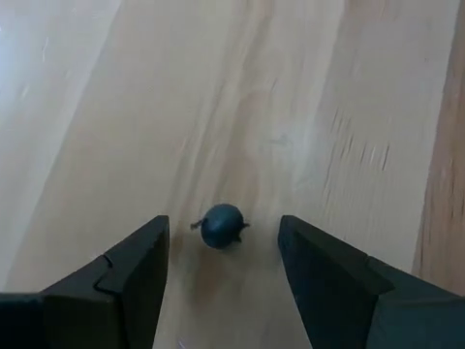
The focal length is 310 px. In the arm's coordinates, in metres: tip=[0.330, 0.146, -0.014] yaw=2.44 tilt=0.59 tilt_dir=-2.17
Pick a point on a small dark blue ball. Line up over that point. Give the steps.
Small dark blue ball: at (221, 224)
Spot straight below the gripper: (232, 232)
Offset right in the image ≈ -0.003 m
Offset up in the image ≈ 0.002 m
Image right, in the arm's axes = (cos(yaw), sin(yaw)) = (cos(2.44), sin(2.44)) = (-0.764, 0.645)
Image up, in the arm's axes = (-sin(yaw), cos(yaw)) = (-0.645, -0.764)
Move = offset right × image right + offset up × image up = -0.003 × (-0.764, 0.645) + 0.002 × (-0.645, -0.764) = (0.001, -0.003) m
Goal = tip + move = (0.330, 0.146) + (0.001, -0.003) = (0.331, 0.143) m
Length of the move = √(0.001² + (-0.003)²) = 0.003 m
Lined up before moving (within 0.02 m)? 0.003 < 0.02, so yes
